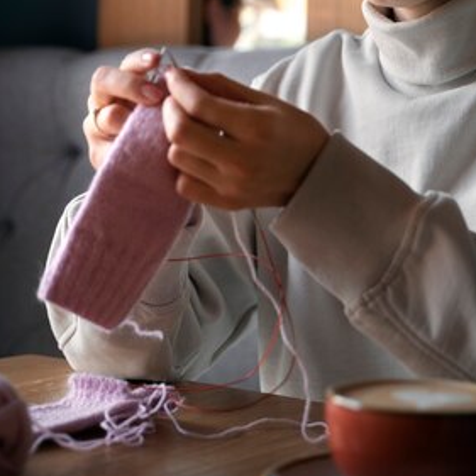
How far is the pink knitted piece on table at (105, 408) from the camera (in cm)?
93.6
